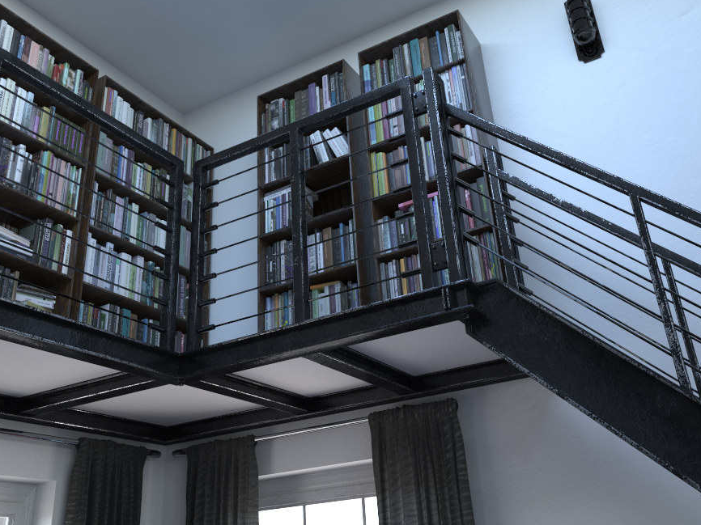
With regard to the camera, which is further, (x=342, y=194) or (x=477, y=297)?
(x=342, y=194)

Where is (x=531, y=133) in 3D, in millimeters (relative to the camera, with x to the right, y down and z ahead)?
(837, -596, 3288)

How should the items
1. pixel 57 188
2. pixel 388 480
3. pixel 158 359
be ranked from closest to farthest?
pixel 158 359, pixel 388 480, pixel 57 188

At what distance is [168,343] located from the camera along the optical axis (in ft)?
8.69

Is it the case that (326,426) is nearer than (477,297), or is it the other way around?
(477,297)

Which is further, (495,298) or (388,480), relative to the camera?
(388,480)

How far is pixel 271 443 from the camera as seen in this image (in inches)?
137

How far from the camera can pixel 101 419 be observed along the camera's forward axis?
3417 mm

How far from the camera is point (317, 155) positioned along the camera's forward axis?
359 centimetres

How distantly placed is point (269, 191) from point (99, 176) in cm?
83

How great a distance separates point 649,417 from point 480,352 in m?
1.00

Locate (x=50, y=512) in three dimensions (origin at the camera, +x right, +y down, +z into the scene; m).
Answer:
(-1.29, 1.07, 3.15)

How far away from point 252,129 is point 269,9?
0.74 meters

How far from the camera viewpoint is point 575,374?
201 centimetres

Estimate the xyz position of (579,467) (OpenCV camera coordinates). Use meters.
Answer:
(0.86, 0.77, 2.73)

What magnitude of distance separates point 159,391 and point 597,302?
6.10 feet

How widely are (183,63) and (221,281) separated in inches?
51.9

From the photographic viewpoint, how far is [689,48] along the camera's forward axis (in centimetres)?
303

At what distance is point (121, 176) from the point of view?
3.63 meters

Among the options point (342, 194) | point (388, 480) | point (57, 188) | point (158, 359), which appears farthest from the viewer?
point (342, 194)

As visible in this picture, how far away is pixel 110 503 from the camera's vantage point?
130 inches

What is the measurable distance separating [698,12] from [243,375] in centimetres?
249

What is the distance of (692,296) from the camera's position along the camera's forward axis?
272cm
